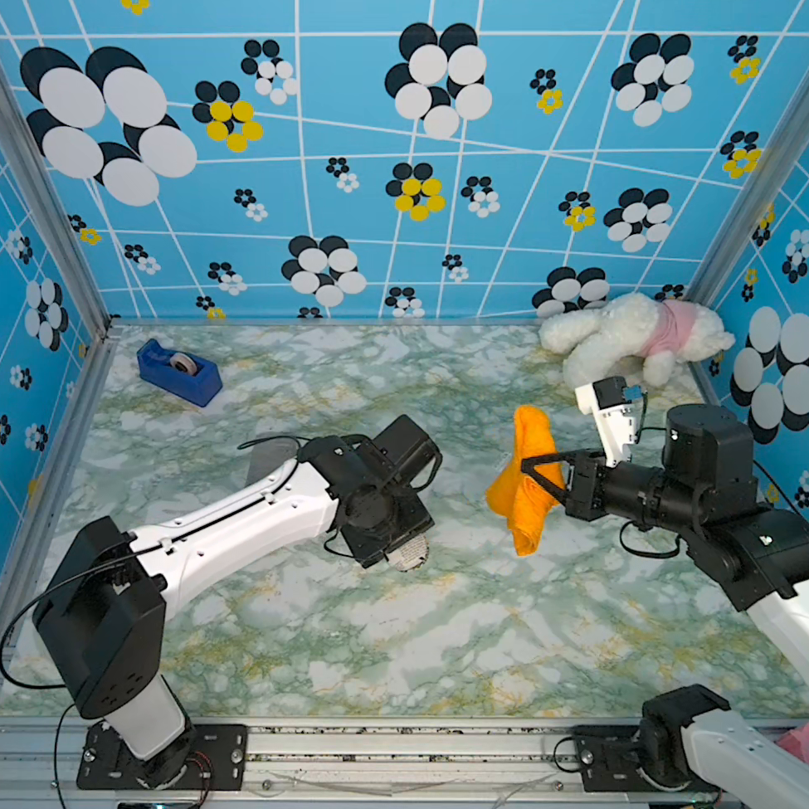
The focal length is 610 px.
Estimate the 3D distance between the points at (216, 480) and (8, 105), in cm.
64.5
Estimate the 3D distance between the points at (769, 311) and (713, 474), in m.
0.646
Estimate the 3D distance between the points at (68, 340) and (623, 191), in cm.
104.5
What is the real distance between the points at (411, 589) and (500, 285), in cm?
61.6
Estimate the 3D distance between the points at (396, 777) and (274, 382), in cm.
65.0
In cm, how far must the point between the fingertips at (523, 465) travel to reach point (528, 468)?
1.2
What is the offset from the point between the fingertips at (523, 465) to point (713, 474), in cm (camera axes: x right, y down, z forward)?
11.5, -1.9, -17.8
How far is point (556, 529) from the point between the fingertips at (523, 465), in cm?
29.7
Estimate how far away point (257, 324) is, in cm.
121.8
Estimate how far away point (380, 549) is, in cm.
71.9
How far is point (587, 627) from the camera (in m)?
0.853
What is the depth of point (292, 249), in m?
1.142
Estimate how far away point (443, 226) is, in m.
1.115
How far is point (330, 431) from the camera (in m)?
1.062
